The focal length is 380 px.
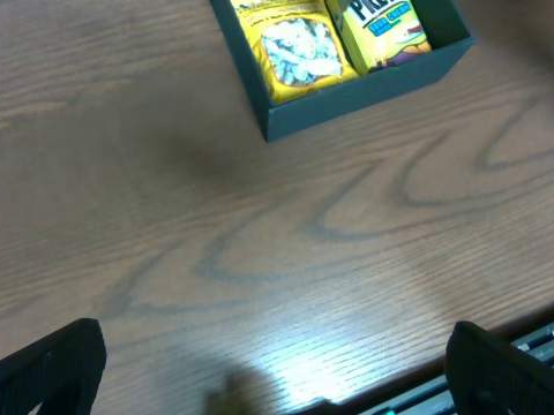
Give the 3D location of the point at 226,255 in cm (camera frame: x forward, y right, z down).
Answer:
(36.6, -4.9, 4.7)

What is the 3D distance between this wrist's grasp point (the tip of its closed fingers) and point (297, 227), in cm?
28.0

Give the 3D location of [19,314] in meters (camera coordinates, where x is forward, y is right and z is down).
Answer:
(0.348, -0.244, 0.101)

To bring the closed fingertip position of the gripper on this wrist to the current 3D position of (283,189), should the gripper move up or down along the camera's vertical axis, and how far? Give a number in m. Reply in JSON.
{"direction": "up", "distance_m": 0.052}

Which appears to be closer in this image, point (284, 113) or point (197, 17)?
point (284, 113)

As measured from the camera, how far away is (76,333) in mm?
83

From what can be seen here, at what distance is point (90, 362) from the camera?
90 mm

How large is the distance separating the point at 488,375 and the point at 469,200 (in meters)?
0.347

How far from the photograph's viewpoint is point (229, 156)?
0.385 m

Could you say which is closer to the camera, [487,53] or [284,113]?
[284,113]

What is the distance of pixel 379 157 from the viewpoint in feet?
1.282

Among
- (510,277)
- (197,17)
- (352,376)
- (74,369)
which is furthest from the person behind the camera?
(197,17)

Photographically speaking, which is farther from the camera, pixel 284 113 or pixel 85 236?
pixel 85 236

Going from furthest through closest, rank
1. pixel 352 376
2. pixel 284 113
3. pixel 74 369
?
pixel 352 376
pixel 284 113
pixel 74 369

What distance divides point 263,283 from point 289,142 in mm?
146

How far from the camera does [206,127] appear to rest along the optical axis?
0.390 metres

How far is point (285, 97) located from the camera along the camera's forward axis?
1.176ft

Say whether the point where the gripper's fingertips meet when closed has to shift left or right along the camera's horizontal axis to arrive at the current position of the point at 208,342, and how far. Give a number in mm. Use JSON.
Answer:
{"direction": "left", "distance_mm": 62}

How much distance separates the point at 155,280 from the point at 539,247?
385 millimetres

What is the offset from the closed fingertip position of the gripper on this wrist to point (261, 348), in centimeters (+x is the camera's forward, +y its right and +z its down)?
(25.5, -1.3, 9.9)

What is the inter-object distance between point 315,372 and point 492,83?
1.177ft

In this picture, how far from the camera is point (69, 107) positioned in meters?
0.389

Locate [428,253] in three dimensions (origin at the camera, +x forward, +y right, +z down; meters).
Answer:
(0.374, 0.151, 0.045)

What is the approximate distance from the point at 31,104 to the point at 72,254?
167mm

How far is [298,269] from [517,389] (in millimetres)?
299

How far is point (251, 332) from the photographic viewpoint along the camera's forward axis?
0.353m

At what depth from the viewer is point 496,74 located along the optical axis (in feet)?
1.360
